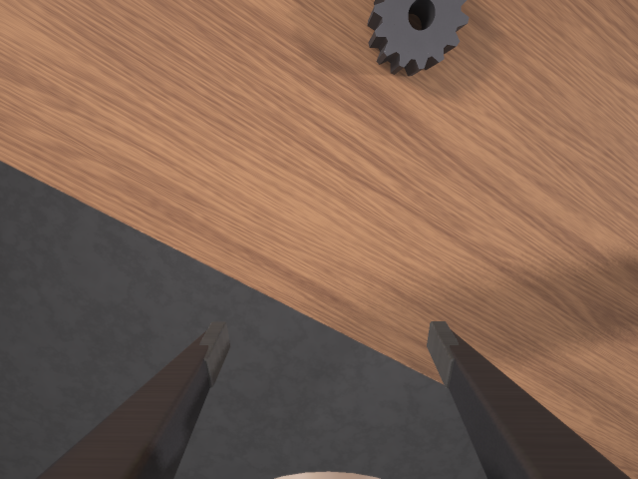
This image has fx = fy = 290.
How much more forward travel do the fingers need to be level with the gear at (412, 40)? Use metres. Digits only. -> 0.074
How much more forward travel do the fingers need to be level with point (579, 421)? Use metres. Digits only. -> 0.092
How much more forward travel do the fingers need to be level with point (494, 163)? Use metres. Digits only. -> 0.095
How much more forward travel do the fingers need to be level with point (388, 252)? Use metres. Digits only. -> 0.092
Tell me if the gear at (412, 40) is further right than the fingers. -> yes
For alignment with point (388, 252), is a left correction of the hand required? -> no
